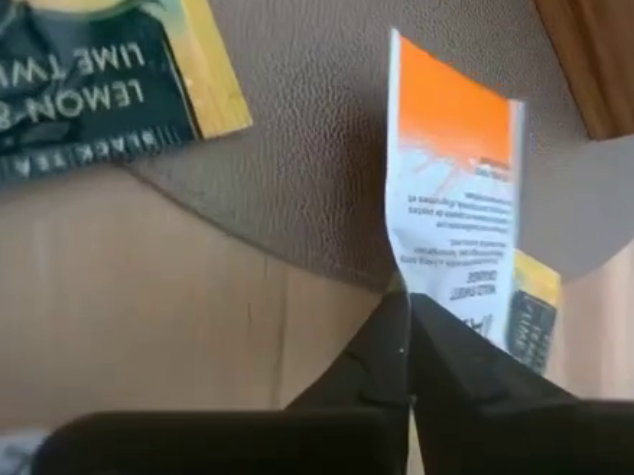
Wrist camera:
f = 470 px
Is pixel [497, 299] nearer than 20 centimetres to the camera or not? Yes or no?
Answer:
yes
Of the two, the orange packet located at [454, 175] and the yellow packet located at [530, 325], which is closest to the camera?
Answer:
the orange packet
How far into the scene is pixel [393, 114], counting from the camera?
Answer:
approx. 10.4 centimetres
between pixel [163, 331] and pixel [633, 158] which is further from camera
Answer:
pixel [633, 158]
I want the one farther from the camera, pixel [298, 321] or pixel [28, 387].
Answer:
pixel [298, 321]
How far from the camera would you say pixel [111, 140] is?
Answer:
approx. 9.6 centimetres
